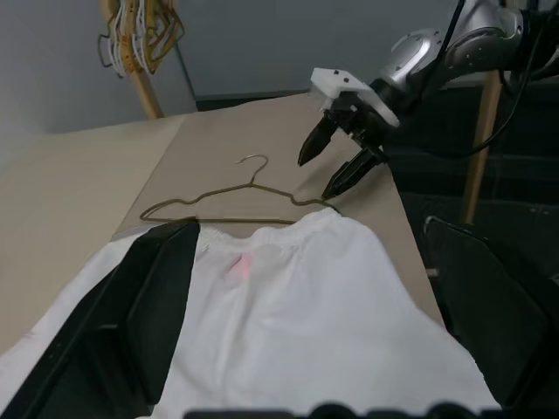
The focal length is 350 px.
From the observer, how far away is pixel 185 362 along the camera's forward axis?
287mm

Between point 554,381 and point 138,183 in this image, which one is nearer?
point 554,381

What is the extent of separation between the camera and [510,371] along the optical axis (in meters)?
0.068

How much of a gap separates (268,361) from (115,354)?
0.784 ft

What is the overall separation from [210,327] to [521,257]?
0.277 m

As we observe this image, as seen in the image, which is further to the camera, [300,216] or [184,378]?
[300,216]

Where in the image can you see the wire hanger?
(235, 197)

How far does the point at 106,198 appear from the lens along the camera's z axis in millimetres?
576

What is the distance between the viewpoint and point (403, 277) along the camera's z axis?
33.6cm

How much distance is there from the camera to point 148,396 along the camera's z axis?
71 mm

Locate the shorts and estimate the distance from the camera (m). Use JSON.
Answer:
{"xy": [288, 323], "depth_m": 0.301}

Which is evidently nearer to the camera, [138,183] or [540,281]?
[540,281]

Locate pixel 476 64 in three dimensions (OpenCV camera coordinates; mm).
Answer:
(206, -154, 354)

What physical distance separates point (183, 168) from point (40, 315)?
0.311 m

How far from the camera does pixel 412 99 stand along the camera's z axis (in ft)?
1.267

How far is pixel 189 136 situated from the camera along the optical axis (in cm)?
71.1

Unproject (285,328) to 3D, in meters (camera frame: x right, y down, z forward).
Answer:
(0.005, 0.103, 0.298)

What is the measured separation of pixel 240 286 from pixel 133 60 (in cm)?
55.2

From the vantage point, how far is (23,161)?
2.574 feet
